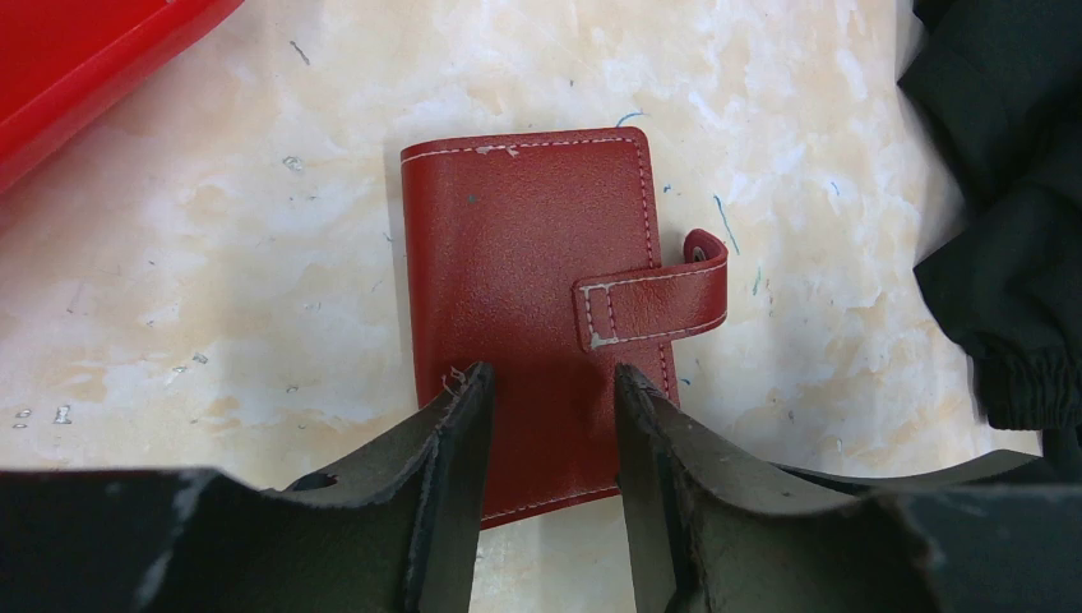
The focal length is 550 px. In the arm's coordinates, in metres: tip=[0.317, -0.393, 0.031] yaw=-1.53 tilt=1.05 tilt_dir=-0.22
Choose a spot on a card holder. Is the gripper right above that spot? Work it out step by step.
Card holder: at (523, 256)
Going straight down, the gripper lands at: (545, 377)
Gap right in the image ≈ -0.008 m
Gap up in the image ≈ 0.033 m
Image right, in the arm's axes = (cos(yaw), sin(yaw)) = (cos(-1.53), sin(-1.53)) = (0.041, -0.999)
Image up, in the arm's axes = (-sin(yaw), cos(yaw)) = (0.999, 0.041)
Move = gap right × image right + gap up × image up = -0.008 × (0.041, -0.999) + 0.033 × (0.999, 0.041) = (0.033, 0.009) m
New position = tip + move = (0.317, -0.393) + (0.033, 0.009) = (0.350, -0.384) m
Distance to move = √(0.033² + 0.009²) = 0.034 m
Lined up (within 0.02 m)? 0.034 ≥ 0.02, so no
